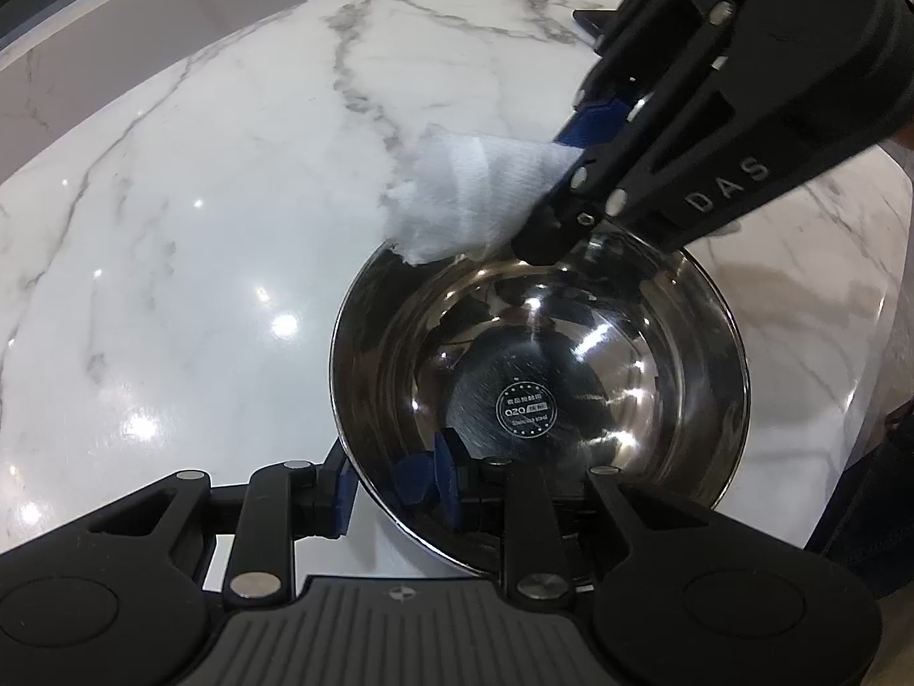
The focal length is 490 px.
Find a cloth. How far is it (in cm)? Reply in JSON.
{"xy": [463, 196], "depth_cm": 14.1}
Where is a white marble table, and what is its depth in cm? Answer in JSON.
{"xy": [162, 258], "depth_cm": 25.8}
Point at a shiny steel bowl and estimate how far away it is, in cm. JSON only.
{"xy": [561, 376], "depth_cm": 17.3}
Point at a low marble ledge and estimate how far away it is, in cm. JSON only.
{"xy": [63, 61], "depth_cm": 90.3}
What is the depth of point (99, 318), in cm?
24.2
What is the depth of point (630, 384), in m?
0.17
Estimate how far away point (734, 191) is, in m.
0.07
